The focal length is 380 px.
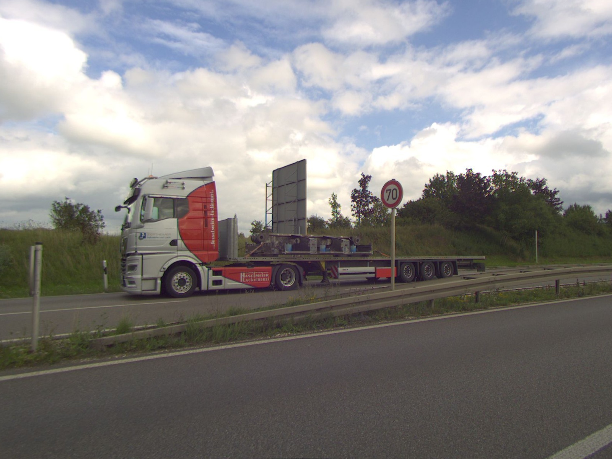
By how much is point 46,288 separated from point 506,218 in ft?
134

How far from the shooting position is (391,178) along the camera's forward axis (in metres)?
8.37

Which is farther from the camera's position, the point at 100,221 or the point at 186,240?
the point at 100,221

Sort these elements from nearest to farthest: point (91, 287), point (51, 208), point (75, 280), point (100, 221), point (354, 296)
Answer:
1. point (354, 296)
2. point (91, 287)
3. point (75, 280)
4. point (51, 208)
5. point (100, 221)

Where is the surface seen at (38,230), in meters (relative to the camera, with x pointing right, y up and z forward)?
(-12.91, -0.03, 18.11)

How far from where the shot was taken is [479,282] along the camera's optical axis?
9218mm

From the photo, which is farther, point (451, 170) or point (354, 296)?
point (451, 170)

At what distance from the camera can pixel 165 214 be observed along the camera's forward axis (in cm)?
1096

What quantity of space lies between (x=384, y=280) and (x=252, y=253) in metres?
6.07

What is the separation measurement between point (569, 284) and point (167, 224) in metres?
13.7

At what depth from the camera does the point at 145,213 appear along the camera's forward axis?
12.8 meters

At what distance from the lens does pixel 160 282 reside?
1082 cm

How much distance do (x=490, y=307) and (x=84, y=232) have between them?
18176 millimetres

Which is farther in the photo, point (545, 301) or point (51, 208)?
point (51, 208)

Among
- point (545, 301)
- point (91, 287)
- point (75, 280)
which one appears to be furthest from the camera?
point (75, 280)

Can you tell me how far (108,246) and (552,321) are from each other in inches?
720

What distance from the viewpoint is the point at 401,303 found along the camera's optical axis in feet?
27.2

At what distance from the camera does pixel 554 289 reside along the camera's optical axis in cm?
1147

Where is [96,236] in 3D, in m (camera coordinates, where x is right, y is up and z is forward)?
(-10.45, -0.36, 18.75)

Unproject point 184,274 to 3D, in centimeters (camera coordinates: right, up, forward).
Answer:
(-377, -134, 1159)

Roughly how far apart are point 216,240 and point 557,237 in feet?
183

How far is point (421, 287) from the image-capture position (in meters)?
8.18

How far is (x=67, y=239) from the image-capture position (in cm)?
1775
